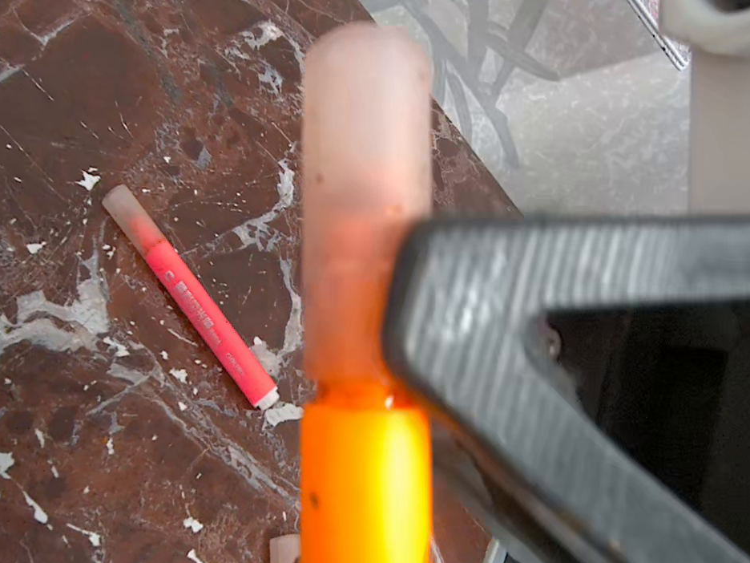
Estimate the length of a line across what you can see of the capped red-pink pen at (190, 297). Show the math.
Physical size ≈ 13.4 cm
Endpoints: (110, 191), (271, 404)
Apparent size = √((271 − 110)² + (404 − 191)²) = 267 px
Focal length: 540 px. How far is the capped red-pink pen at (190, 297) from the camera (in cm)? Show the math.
Depth = focal length × physical size / apparent size = 540 × 13.4 / 267 = 27.1 cm
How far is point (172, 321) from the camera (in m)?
0.283
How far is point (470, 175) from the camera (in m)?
0.566
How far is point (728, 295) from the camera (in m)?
0.066
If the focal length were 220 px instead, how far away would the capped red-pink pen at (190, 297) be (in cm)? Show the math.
Depth = focal length × physical size / apparent size = 220 × 13.4 / 267 = 11.0 cm
